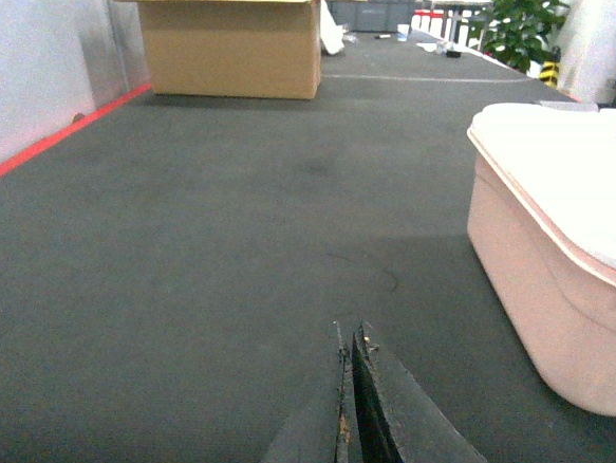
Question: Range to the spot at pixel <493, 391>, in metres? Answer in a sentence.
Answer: The spot at pixel <493, 391> is at a depth of 0.344 metres.

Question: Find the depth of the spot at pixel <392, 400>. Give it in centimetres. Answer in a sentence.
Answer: The camera sees the spot at pixel <392, 400> at a depth of 7.3 centimetres.

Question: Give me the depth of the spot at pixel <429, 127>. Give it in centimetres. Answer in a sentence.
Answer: From where the picture was taken, the spot at pixel <429, 127> is about 99.2 centimetres away.

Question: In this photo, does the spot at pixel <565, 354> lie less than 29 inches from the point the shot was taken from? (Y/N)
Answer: Y

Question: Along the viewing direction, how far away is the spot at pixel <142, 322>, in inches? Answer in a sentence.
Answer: The camera sees the spot at pixel <142, 322> at a depth of 16.4 inches.

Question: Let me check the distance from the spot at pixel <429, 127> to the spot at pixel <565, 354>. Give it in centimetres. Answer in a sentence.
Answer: The actual distance between the spot at pixel <429, 127> and the spot at pixel <565, 354> is close to 76.4 centimetres.

